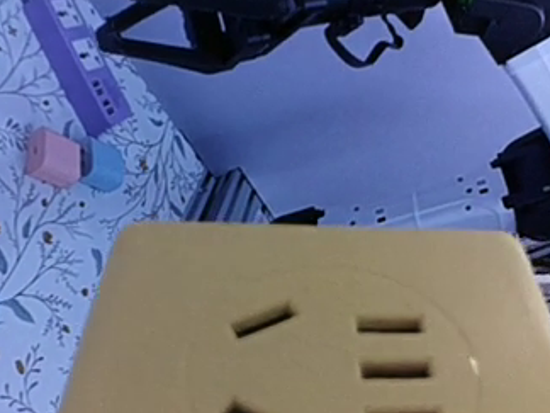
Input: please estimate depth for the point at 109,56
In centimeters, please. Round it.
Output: The point at 109,56 is at a depth of 64 centimeters.
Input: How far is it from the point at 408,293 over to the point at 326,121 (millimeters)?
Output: The segment joining the point at 408,293 and the point at 326,121 has a length of 713 millimeters.
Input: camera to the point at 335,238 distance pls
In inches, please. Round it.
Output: Looking through the camera, the point at 335,238 is about 3 inches away.
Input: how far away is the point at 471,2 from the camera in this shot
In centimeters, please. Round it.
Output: From where the picture was taken, the point at 471,2 is about 31 centimeters away.
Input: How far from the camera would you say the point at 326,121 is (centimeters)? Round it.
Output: Seen from the camera, the point at 326,121 lies at a depth of 77 centimeters.
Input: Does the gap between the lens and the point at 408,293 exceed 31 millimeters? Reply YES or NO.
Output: YES
